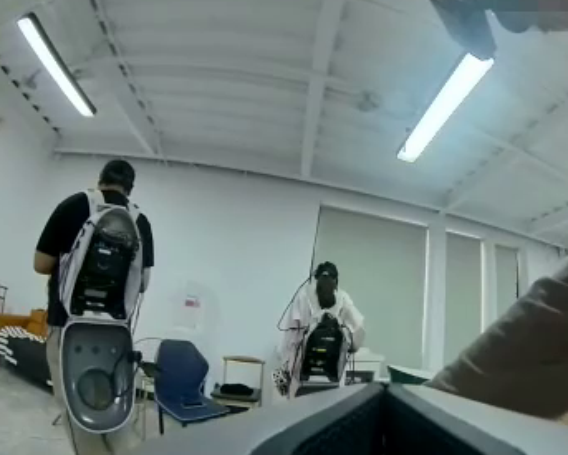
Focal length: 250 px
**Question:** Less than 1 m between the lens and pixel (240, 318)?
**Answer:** nope

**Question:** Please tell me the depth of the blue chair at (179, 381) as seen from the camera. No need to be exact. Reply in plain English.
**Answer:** From the lens, the blue chair at (179, 381) is about 1.7 m away.

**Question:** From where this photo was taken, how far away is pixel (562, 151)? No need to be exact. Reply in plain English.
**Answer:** The z-distance from the camera to pixel (562, 151) is 1.4 m.

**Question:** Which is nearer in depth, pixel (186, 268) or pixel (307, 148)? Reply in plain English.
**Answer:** Between pixel (186, 268) and pixel (307, 148), the one closer to the camera is pixel (307, 148).

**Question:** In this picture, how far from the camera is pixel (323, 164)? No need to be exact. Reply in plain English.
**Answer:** In camera coordinates, pixel (323, 164) has a depth of 3.0 m.

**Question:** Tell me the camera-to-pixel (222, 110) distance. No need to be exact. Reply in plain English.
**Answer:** The range from the camera to pixel (222, 110) is 2.5 m.

